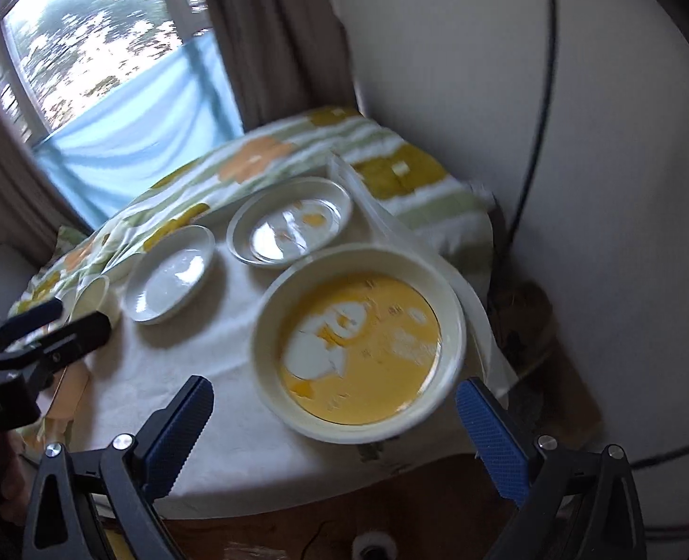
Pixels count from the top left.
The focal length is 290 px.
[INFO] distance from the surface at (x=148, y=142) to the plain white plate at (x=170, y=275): 50.1 inches
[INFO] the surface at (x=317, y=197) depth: 17.3 inches
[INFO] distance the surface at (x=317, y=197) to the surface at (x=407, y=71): 29.5 inches
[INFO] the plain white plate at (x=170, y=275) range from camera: 16.3 inches
